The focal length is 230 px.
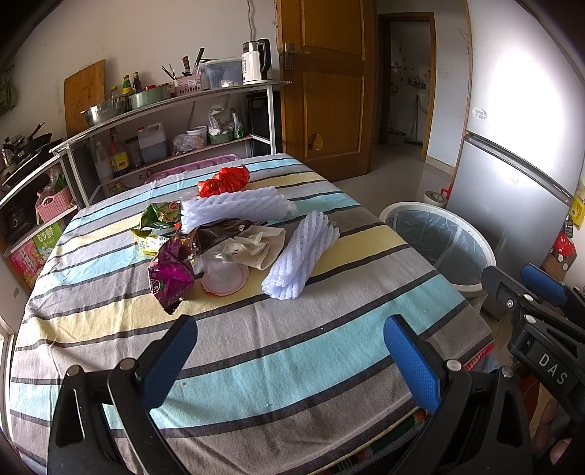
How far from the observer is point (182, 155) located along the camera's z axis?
1087 mm

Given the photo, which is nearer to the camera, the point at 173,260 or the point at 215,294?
the point at 173,260

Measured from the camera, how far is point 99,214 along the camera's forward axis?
0.35 metres

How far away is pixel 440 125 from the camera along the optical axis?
5.830 ft

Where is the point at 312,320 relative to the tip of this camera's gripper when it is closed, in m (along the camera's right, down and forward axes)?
(0.019, 0.023, 0.051)

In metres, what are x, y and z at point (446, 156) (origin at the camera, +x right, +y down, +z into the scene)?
(1.767, -1.065, 1.904)

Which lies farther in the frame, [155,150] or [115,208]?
[155,150]

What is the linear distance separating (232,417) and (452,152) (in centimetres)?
277.7

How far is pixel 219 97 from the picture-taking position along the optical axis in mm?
982

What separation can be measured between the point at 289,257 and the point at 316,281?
0.131 feet

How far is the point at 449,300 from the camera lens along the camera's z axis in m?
0.18

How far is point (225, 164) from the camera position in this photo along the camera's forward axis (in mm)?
482

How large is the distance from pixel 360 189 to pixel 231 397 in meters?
1.58

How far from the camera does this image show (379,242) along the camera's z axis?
25.8 cm

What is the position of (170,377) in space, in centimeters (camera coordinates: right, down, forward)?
(-4.9, 5.2, 7.3)

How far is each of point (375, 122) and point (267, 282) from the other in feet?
9.87

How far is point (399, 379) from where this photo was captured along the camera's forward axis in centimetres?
13.4

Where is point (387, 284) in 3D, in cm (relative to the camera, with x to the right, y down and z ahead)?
(9.6, 3.3, 20.6)

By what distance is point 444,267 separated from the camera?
1.349ft

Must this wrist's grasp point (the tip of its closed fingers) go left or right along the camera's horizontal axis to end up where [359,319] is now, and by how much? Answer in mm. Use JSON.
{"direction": "right", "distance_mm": 60}

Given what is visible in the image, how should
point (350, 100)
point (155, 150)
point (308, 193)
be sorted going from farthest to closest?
point (350, 100)
point (155, 150)
point (308, 193)

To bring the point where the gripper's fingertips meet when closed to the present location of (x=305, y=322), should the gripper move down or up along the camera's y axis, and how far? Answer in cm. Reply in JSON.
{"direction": "down", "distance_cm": 2.4}

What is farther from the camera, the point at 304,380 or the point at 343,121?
the point at 343,121

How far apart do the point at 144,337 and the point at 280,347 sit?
0.12 m

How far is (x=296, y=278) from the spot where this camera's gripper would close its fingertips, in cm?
6.3

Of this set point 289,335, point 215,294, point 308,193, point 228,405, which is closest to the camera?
point 228,405

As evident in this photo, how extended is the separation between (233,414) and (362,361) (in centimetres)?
10.2
